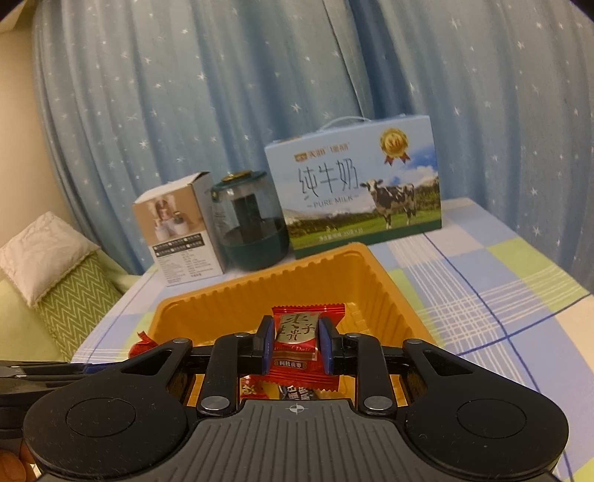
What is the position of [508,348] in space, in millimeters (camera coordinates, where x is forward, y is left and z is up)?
(210, -215, -93)

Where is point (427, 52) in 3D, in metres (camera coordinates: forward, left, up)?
(0.435, -0.288, 0.449)

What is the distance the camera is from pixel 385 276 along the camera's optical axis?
264 mm

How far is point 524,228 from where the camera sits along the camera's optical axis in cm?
55.6

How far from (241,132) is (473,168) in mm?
604

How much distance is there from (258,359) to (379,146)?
1.296ft

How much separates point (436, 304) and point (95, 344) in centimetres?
54.8

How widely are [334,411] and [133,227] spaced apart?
1.256 metres

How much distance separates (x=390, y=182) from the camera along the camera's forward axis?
0.419 meters

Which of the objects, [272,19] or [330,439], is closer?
[330,439]

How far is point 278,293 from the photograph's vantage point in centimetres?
32.7

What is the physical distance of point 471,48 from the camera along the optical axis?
389mm

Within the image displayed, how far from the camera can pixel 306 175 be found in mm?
422

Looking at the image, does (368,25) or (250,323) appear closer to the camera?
(250,323)

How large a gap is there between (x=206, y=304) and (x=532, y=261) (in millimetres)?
453

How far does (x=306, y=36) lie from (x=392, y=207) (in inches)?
15.96

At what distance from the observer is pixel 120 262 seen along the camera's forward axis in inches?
48.43

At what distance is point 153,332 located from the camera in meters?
0.279

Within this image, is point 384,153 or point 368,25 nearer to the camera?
point 384,153

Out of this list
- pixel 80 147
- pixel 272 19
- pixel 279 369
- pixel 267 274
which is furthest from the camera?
pixel 80 147

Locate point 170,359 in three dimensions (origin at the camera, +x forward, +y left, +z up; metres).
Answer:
(0.076, 0.039, -0.032)

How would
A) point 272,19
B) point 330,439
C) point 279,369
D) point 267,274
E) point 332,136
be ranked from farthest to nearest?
1. point 272,19
2. point 332,136
3. point 267,274
4. point 279,369
5. point 330,439

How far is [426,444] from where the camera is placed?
4.1cm
